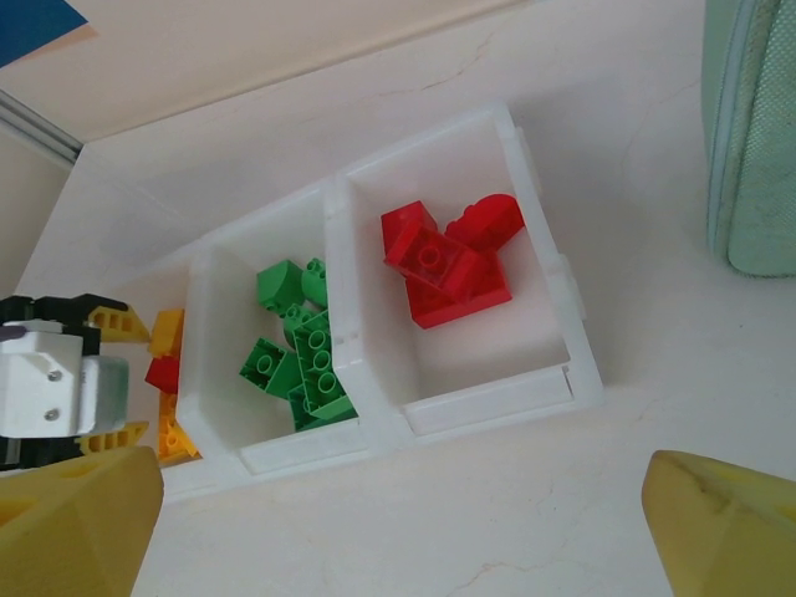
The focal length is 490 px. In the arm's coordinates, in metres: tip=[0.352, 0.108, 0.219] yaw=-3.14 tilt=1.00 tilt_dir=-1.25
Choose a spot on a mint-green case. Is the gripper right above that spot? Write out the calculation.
Mint-green case: pixel (750, 34)
Where the gripper would land: (570, 517)
Offset right in the image ≈ 0.091 m
Offset up in the image ≈ 0.113 m
Image right, in the arm's axes = (cos(yaw), sin(yaw)) = (cos(-3.14), sin(-3.14)) = (-1.000, -0.002)
Image up, in the arm's axes = (-sin(yaw), cos(yaw)) = (0.002, -1.000)
Move = offset right × image right + offset up × image up = 0.091 × (-1.000, -0.002) + 0.113 × (0.002, -1.000) = (-0.091, -0.113) m
Target = tip + move = (0.352, 0.108) + (-0.091, -0.113) = (0.261, -0.005) m
Length of the move = √((-0.091)² + (-0.113)²) = 0.145 m
Lined up (within 0.02 m)? 0.145 ≥ 0.02, so no
